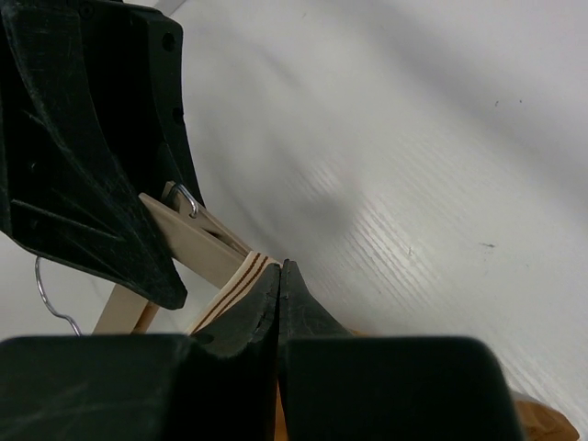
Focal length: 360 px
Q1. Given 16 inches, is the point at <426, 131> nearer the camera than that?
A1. yes

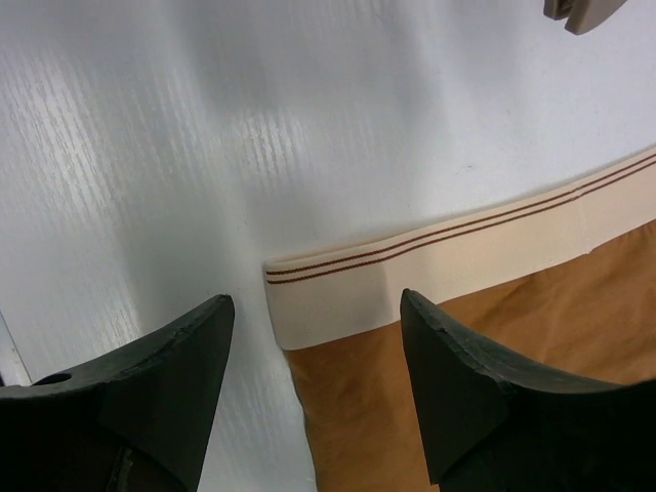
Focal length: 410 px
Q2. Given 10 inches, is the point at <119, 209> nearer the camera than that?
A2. yes

